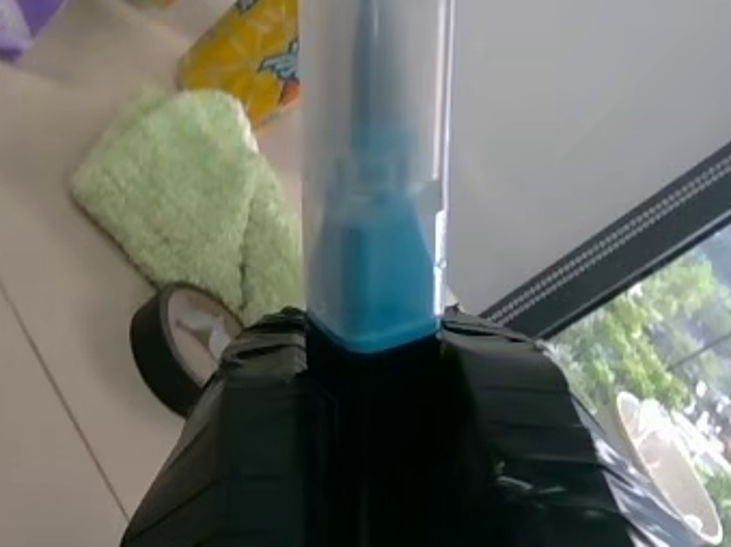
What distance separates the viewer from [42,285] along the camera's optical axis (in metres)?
0.267

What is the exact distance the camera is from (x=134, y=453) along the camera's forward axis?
10.07 inches

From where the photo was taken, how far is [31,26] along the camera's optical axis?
0.309m

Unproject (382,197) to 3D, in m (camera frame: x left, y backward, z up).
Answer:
(-0.001, -0.072, 0.006)

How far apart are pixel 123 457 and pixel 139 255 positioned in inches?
3.18

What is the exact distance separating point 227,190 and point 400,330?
0.253m

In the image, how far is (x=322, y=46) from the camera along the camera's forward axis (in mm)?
71

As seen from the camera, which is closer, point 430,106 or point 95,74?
point 430,106

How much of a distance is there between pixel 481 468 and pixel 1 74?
1.004 ft

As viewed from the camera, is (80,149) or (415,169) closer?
(415,169)

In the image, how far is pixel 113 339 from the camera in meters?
0.279

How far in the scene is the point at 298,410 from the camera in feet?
0.221

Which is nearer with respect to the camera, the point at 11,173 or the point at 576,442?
the point at 576,442

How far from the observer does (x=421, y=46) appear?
2.78 inches

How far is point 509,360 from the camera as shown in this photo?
0.076 m

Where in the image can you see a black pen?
(371, 248)

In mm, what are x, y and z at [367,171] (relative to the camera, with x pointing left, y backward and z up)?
(0, -71, 9)
